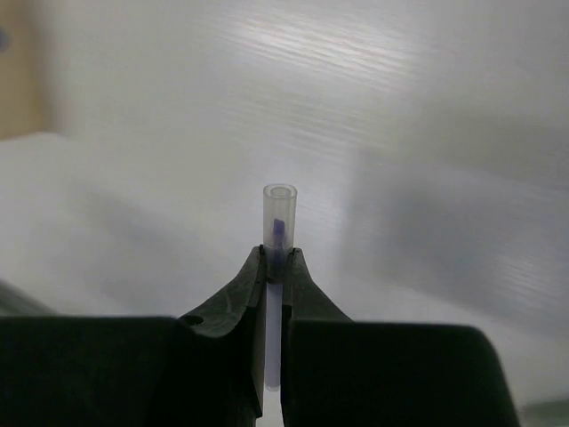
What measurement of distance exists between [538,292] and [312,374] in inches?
7.81

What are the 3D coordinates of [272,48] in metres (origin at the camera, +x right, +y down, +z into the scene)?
(-0.011, -0.088, 0.189)

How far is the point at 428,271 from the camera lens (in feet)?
0.660

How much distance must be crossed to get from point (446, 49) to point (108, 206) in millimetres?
277

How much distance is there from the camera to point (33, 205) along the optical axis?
347 mm

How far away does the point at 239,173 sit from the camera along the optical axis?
0.229 metres

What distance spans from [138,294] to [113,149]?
0.142m

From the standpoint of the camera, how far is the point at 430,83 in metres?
0.164

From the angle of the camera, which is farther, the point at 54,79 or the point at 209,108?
the point at 54,79

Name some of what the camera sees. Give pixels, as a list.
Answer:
- thin clear grey pen (277,214)

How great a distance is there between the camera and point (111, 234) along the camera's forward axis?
1.024ft

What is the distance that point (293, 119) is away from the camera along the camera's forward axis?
199 mm

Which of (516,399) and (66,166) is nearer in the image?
(516,399)

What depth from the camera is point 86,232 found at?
0.327 m

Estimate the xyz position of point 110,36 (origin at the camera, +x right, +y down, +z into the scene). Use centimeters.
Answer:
(-12.1, -11.6, 23.0)

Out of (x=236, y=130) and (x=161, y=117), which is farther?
(x=161, y=117)

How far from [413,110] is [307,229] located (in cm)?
9.6

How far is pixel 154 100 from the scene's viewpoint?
235 mm
